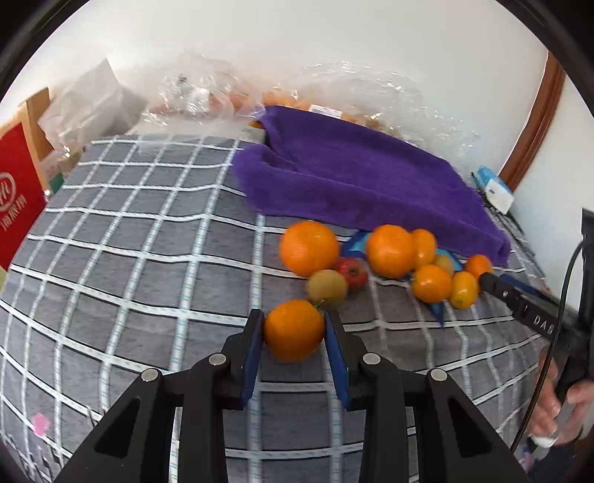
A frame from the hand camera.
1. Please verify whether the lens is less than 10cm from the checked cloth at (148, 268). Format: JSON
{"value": false}
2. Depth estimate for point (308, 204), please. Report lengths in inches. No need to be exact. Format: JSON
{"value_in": 7}
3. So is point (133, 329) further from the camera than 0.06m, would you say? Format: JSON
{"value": true}
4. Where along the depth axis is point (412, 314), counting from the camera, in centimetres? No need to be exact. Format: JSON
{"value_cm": 15}
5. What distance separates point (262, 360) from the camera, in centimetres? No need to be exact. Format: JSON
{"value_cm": 11}
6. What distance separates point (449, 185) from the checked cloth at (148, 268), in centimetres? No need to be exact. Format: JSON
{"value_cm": 44}
